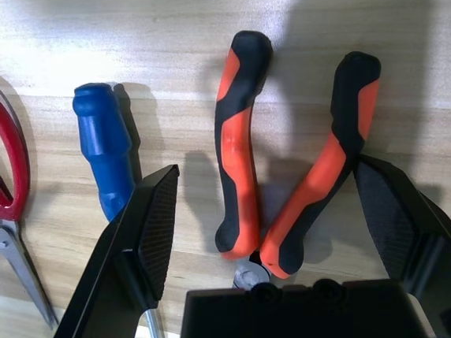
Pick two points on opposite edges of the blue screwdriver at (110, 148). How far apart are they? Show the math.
True size ≈ 2.0 cm
Endpoints: (85, 157), (131, 141)
Size in pixels = √((131 - 85)² + (157 - 141)²) = 49 px
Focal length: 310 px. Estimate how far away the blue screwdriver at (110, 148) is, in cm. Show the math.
Depth = focal length × true size / size in pixels = 310 × 2.0 / 49 = 12.7 cm
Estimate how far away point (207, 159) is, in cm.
14.6
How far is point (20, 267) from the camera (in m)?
0.20
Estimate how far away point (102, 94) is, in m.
0.13
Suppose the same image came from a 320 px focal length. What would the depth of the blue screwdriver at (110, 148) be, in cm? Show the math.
Depth = focal length × true size / size in pixels = 320 × 2.0 / 49 = 13.1 cm
